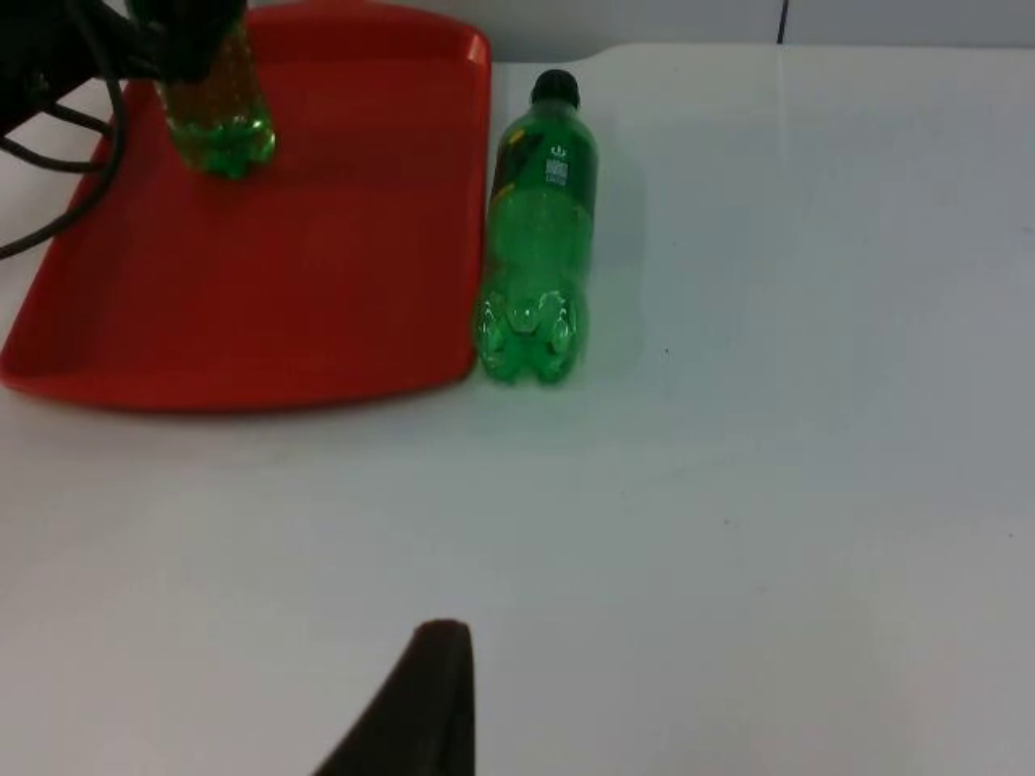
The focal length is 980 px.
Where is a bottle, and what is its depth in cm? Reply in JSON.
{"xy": [529, 316], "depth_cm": 48.1}
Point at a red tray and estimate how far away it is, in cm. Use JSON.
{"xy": [314, 282], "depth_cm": 57.5}
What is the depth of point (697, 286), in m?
0.557
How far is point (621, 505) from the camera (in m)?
0.464
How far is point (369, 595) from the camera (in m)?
0.440
